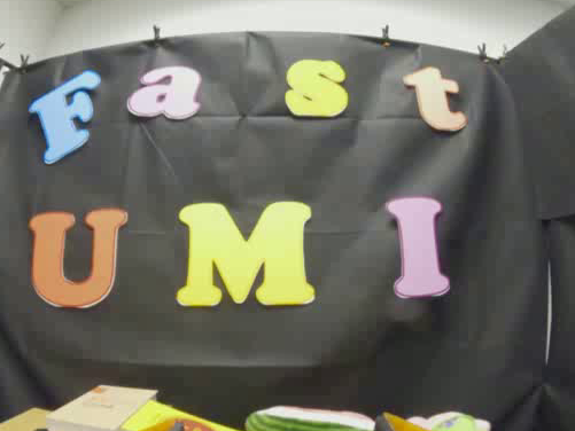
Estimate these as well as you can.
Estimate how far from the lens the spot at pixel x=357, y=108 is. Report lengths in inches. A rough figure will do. Approximately 43 in.
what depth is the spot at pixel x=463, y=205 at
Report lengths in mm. Approximately 981 mm.
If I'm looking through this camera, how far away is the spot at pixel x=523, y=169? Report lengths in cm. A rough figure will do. Approximately 100 cm.
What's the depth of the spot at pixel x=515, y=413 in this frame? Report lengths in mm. Approximately 814 mm.
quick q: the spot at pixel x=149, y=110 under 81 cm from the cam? No.
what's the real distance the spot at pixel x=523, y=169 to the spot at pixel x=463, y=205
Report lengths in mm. Approximately 283 mm.
